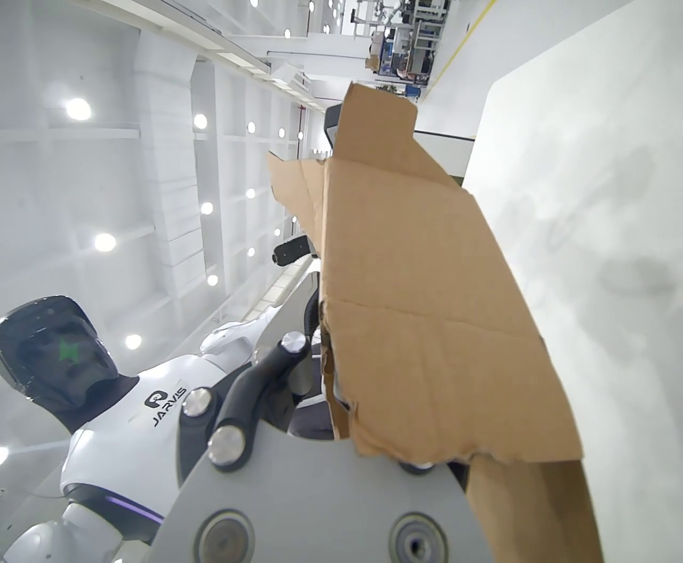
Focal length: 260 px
Comparing the spot at (187, 136) and the spot at (337, 173), the smaller distance from the camera belongs to the spot at (337, 173).
From where the picture was taken, the spot at (166, 63) is about 3.65 m away.
Depth-wise, of the spot at (195, 287) and the spot at (493, 296), the nearer is the spot at (493, 296).
